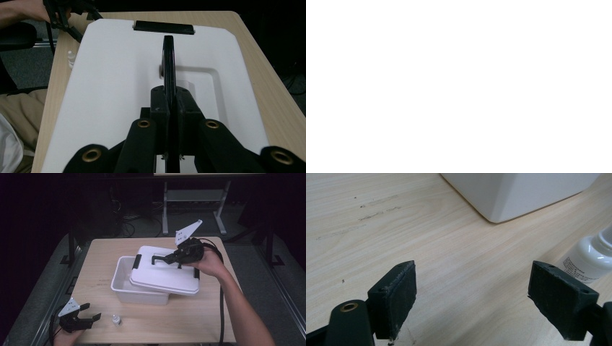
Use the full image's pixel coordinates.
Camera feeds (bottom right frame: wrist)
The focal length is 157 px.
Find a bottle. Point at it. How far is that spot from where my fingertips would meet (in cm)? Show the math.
Where the fingertips would meet: at (472, 270), depth ~ 11.4 cm
Bottle: at (591, 257), depth ~ 11.2 cm
Ahead = object depth - fingertip depth = 11.2 - 11.4 = -0.2 cm
Right of the fingertips ~ 8.6 cm
Down from the fingertips ~ -0.9 cm
Straight-line distance = sqrt(ahead**2 + right**2 + down**2) = sqrt((-0.2)**2 + 8.6**2 + (-0.9)**2) = 8.6 cm
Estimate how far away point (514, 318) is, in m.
0.134
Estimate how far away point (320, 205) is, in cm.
19.6
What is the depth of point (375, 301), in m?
0.065
